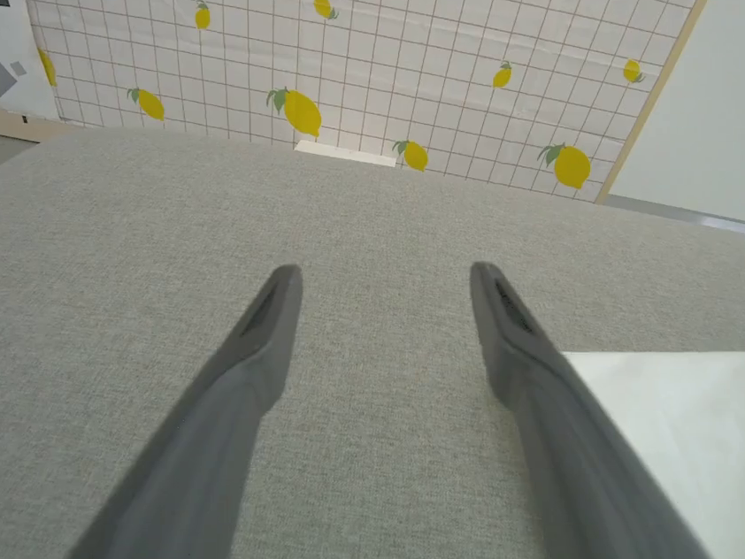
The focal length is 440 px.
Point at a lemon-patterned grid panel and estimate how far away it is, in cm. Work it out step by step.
Location: (355, 50)
Endpoints: (56, 72), (666, 72)
Span in pixels = 666 − 56 = 610 px
True span ≈ 127.1 cm
Depth = focal length × true span / span in pixels = 440 × 127.1 / 610 = 91.7 cm
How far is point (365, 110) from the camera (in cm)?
92.6
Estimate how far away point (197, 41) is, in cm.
88.0
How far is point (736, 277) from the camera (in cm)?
37.0
